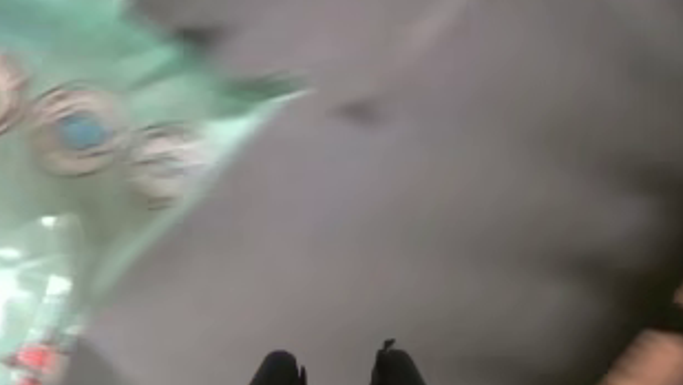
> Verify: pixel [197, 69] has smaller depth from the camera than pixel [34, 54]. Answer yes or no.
No
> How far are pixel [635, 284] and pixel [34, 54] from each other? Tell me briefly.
Around 16.0 cm, point to point.
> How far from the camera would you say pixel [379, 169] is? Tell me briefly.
Depth: 17.2 cm.
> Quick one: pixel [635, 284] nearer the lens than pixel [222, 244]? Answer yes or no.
No
